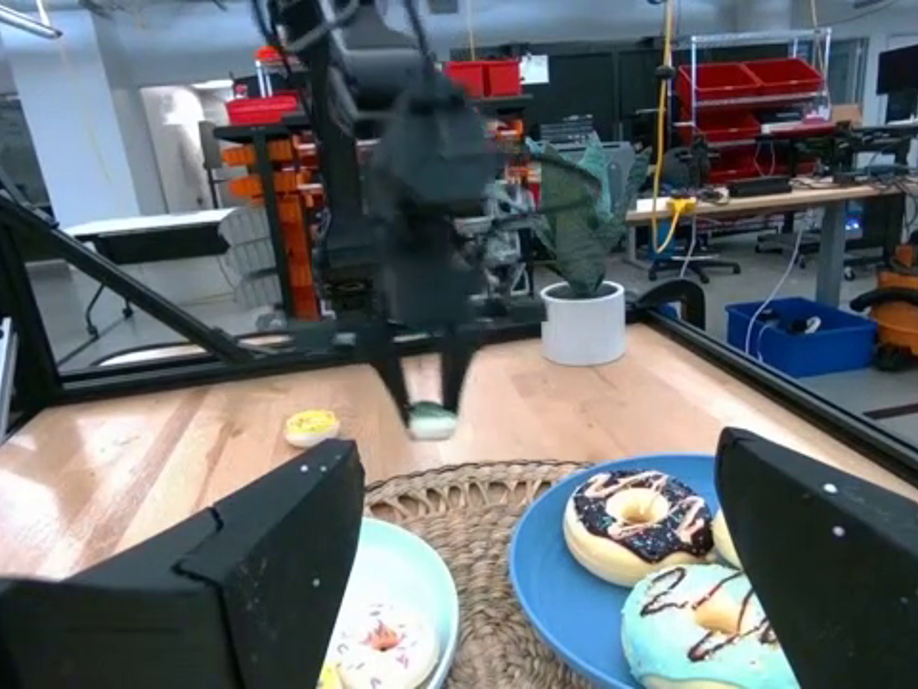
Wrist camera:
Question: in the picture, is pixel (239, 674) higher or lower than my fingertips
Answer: lower

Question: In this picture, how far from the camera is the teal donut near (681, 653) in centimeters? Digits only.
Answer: 24.3

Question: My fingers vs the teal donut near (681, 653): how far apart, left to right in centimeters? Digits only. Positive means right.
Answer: 6.8

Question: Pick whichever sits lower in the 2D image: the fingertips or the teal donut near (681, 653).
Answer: the teal donut near (681, 653)

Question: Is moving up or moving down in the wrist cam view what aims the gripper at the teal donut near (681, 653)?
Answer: down

